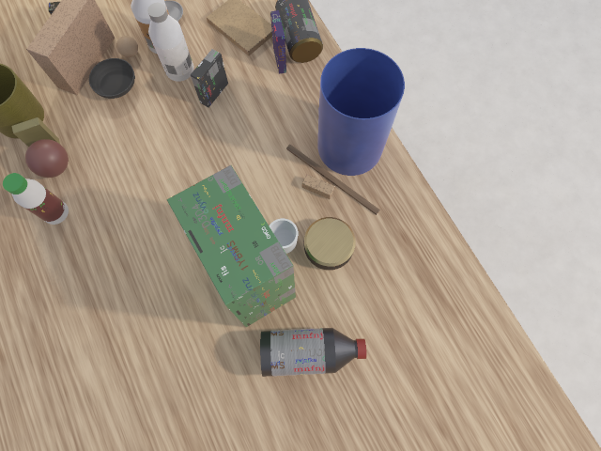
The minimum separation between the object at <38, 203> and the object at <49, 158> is 33 mm.
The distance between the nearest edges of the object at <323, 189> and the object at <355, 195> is 9 mm.
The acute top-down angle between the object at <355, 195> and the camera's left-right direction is 39 degrees.
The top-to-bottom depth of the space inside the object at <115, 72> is 21 mm.
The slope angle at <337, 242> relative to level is 0 degrees.
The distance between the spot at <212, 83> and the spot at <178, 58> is 76 mm.
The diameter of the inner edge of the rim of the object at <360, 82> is 119 mm.
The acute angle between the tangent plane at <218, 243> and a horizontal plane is 0 degrees.
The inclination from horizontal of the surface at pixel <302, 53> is 90 degrees.
